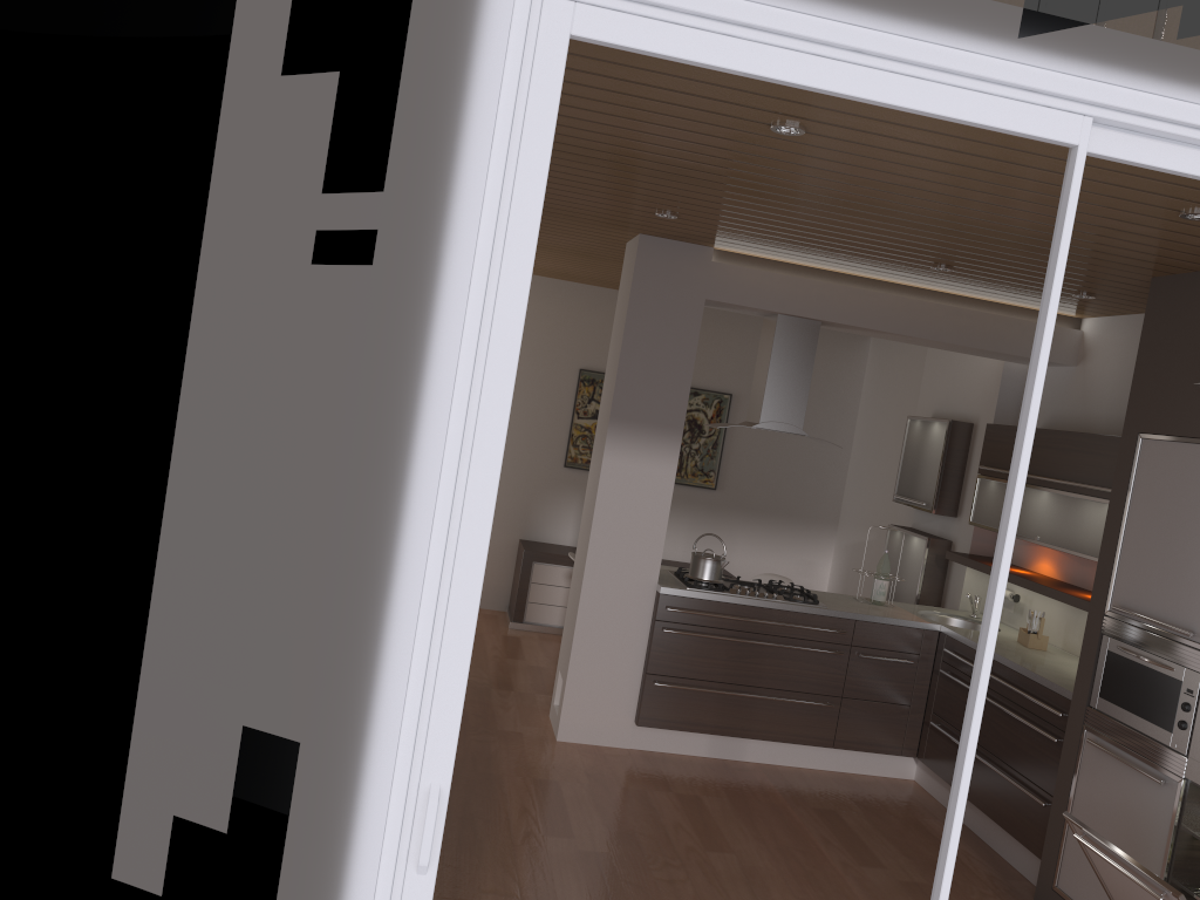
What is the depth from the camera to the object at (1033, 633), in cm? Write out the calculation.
Edge pixels: (1032, 609), (1032, 649)
Real size parallel to the image plane ~ 20.9 cm
Size in the image = 649 - 609 = 40 px
Focal length ~ 1040 px
Depth = focal length * real size / size in the image = 1040 * 20.9 / 40 = 543.4 cm
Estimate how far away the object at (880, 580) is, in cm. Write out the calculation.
Edge pixels: (884, 551), (879, 603)
Real size parallel to the image plane ~ 30.4 cm
Size in the image = sqrt((884 - 879)**2 + (603 - 551)**2) = 52 px
Depth = focal length * real size / size in the image = 1040 * 30.4 / 52 = 608.0 cm
